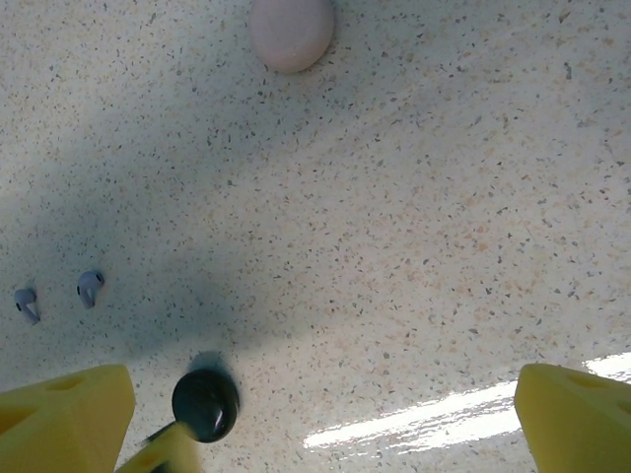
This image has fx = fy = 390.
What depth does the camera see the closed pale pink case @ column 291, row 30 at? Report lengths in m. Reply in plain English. In camera coordinates, the closed pale pink case @ column 291, row 30 has a depth of 0.204 m.
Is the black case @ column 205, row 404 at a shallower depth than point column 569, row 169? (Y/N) N
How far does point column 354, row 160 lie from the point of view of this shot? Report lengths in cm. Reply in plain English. Looking through the camera, point column 354, row 160 is about 21.8 cm away.
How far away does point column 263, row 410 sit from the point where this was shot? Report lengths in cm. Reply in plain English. Looking through the camera, point column 263, row 410 is about 25.8 cm away.
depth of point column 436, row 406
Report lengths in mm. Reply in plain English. Point column 436, row 406 is at a depth of 213 mm.
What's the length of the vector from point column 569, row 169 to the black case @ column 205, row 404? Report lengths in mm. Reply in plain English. Measured in 3D, the distance from point column 569, row 169 to the black case @ column 205, row 404 is 249 mm.
